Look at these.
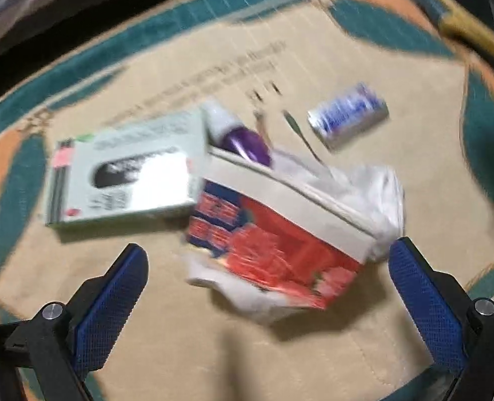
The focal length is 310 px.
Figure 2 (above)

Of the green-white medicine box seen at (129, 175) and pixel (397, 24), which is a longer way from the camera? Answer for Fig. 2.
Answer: pixel (397, 24)
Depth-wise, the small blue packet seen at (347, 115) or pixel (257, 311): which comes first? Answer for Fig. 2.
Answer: pixel (257, 311)
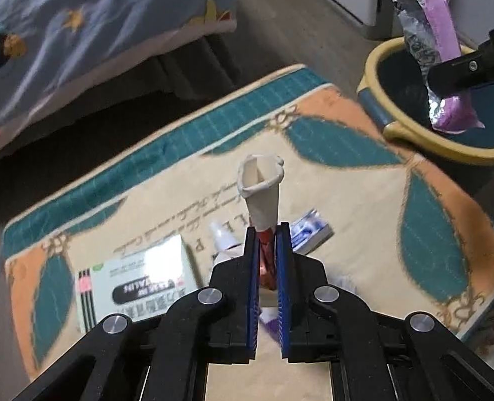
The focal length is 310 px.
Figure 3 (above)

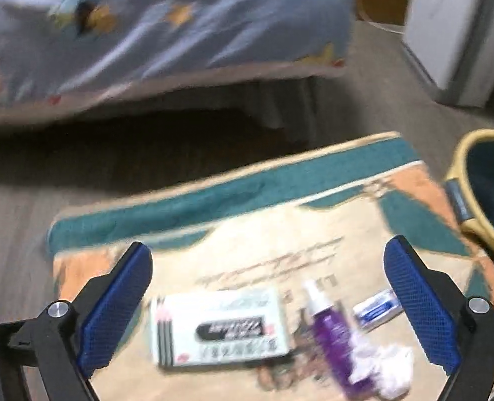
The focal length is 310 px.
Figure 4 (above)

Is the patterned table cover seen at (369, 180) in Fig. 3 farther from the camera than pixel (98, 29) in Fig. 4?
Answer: no
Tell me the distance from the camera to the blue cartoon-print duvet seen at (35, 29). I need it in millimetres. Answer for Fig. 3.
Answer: 393 millimeters
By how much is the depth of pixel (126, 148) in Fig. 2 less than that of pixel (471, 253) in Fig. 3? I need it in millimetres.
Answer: 38 millimeters
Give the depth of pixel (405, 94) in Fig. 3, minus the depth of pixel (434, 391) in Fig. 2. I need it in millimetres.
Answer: 318 millimeters
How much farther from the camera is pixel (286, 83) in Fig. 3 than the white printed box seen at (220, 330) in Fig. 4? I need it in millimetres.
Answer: 127 millimeters
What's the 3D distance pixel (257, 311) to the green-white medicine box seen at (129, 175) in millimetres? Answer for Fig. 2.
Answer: 117 millimeters
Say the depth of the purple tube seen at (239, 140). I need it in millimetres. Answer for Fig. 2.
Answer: 188 millimeters
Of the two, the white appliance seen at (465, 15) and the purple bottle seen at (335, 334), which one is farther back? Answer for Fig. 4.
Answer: the white appliance
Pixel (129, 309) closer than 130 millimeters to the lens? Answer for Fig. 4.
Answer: yes
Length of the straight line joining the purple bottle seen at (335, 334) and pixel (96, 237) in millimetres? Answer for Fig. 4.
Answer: 285 millimeters
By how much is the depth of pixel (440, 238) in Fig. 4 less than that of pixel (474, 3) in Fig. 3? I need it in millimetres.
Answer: 251 millimeters
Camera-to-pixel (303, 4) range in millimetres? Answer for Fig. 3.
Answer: 1027 millimeters
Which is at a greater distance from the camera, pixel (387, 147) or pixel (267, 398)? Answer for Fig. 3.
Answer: pixel (387, 147)
